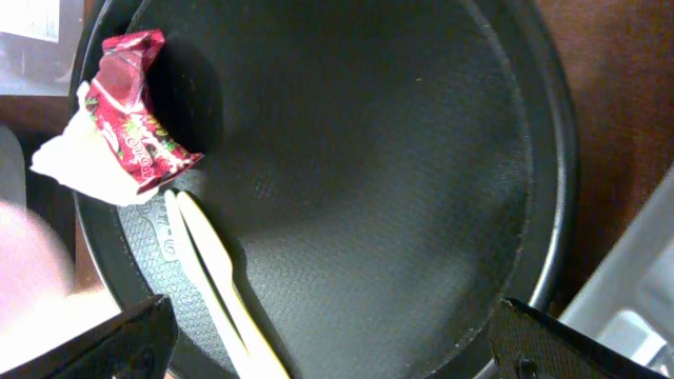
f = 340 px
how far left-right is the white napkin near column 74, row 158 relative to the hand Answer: left: 19.5 cm
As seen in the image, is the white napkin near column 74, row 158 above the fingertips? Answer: yes
